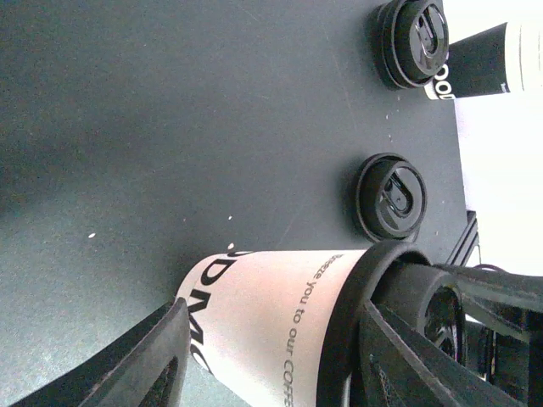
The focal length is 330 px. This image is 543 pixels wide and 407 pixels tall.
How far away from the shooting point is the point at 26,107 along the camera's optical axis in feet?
0.426

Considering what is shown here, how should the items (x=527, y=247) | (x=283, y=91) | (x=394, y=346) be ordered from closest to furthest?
(x=394, y=346) < (x=283, y=91) < (x=527, y=247)

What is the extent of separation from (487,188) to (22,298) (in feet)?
2.269

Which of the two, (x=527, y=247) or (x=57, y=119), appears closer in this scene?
(x=57, y=119)

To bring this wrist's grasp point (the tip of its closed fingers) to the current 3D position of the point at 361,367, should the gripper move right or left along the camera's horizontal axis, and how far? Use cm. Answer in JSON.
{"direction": "right", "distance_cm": 2.4}

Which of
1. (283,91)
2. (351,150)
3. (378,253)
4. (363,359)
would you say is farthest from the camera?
(351,150)

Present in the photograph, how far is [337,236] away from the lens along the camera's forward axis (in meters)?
0.289

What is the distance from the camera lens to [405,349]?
0.065m

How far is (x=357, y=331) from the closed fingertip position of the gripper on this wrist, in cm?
2.4

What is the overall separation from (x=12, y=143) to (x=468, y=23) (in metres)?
0.638

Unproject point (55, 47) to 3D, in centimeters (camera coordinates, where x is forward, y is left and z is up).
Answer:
(13.6, 9.0, 6.6)

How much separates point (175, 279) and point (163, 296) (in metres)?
0.010

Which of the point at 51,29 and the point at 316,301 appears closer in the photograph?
the point at 316,301

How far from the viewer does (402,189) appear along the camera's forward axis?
0.311 metres

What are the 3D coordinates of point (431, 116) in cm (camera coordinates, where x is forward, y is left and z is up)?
(46.0, -22.1, 12.5)

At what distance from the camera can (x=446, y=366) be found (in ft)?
0.192

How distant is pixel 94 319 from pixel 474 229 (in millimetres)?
677

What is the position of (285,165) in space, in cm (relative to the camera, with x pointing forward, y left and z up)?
(24.1, -0.9, 2.9)

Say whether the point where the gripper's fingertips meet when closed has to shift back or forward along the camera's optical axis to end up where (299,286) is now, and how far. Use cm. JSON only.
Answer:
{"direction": "forward", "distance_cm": 2.1}

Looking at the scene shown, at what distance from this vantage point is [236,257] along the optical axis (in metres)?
0.163

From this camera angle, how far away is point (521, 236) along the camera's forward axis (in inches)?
23.77

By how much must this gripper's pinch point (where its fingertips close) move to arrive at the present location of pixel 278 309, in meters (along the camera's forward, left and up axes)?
(0.020, -0.002, -0.003)

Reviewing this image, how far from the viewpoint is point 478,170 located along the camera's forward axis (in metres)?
0.606

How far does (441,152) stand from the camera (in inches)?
19.48

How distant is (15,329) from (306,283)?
0.373 feet

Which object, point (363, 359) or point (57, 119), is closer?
point (363, 359)

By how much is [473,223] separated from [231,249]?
588 mm
